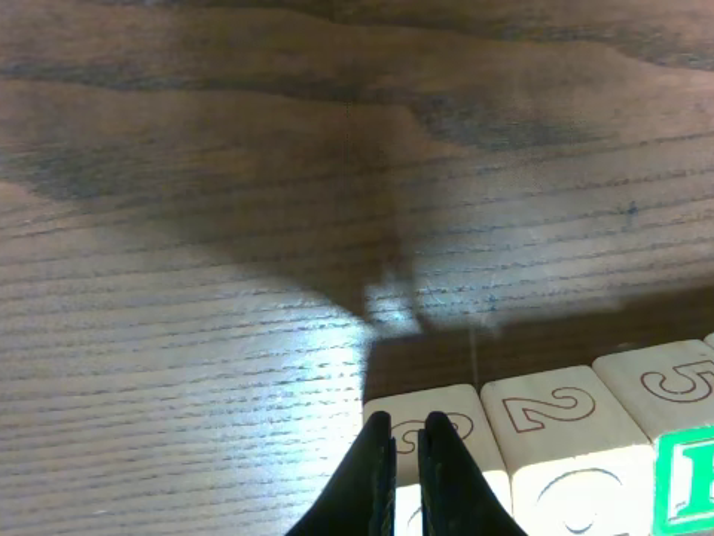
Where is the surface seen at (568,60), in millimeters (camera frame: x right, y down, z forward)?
(43, -42, 95)

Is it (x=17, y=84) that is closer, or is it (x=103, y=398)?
(x=17, y=84)

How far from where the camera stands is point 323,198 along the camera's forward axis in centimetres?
10.5

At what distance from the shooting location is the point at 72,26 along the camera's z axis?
94mm

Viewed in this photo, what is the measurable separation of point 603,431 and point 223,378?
87 millimetres

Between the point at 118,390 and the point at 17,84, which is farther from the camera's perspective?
the point at 118,390

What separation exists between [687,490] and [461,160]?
8.6 centimetres

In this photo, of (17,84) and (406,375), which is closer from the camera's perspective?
(17,84)

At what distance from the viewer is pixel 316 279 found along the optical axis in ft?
0.37

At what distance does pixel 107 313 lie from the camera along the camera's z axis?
0.12 metres

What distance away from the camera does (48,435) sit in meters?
0.13

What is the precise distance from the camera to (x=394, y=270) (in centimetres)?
11.1

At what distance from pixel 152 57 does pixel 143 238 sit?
0.04m

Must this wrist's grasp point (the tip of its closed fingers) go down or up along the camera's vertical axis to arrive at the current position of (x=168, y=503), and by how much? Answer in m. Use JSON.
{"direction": "down", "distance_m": 0.030}

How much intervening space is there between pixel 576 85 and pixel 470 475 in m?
0.08

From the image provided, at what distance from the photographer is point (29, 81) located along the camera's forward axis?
0.10 meters

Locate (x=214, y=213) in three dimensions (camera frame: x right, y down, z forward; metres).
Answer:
(-0.030, -0.012, 0.106)

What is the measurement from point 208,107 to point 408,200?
4.4cm

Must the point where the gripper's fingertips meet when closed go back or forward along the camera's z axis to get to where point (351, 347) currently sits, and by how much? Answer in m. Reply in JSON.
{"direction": "forward", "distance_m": 0.023}

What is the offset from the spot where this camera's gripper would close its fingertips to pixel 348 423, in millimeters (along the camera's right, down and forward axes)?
(-10, 6, 31)

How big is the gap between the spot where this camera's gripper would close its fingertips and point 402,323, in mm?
29

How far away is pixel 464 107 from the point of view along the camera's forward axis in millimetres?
98

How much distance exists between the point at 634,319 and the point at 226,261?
10.0 centimetres

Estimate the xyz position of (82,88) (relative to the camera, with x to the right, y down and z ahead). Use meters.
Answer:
(-0.052, -0.034, 0.098)

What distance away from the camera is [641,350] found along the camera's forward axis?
0.12m
